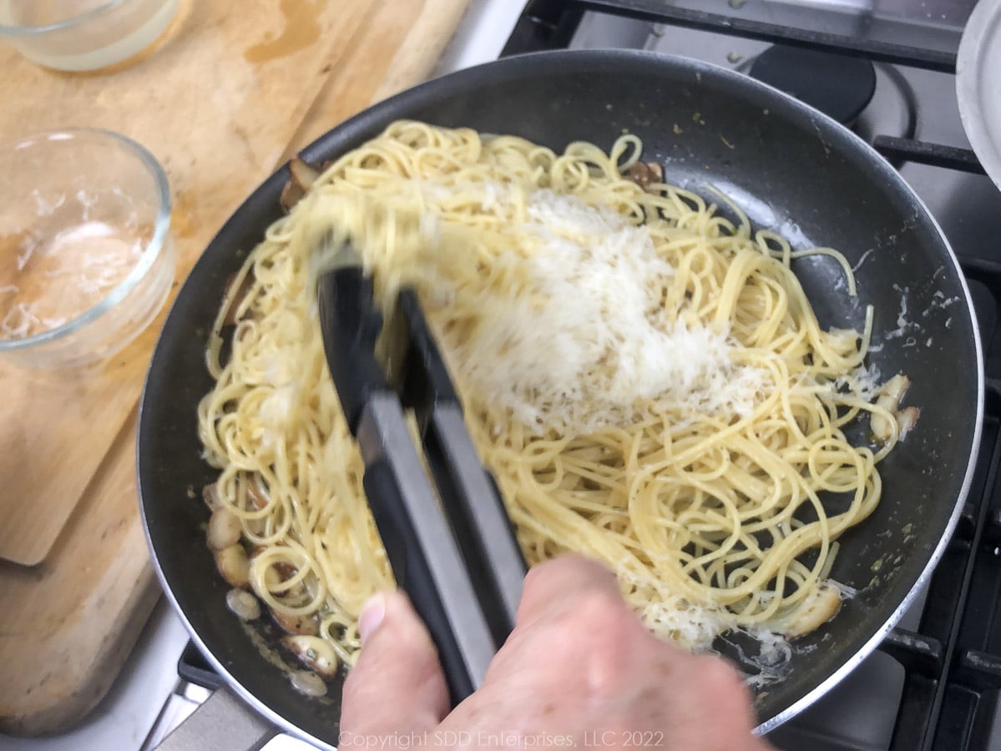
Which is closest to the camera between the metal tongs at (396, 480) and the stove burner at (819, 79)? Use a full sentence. Between the metal tongs at (396, 480) and the stove burner at (819, 79), the lens is nearest to the metal tongs.
